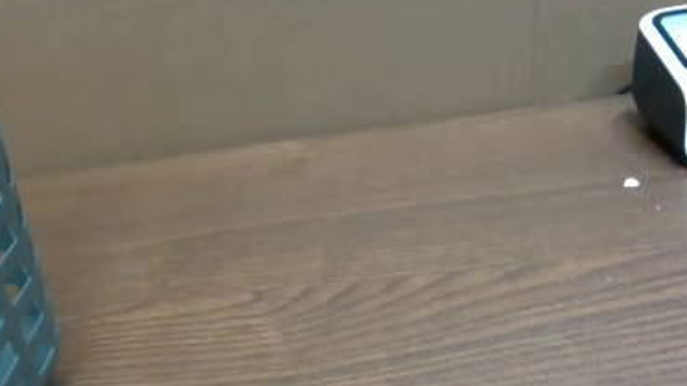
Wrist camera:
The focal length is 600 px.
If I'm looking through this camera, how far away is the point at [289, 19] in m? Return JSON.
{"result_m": 0.582}
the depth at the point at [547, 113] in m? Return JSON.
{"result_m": 0.601}
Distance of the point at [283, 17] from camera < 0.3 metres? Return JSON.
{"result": false}
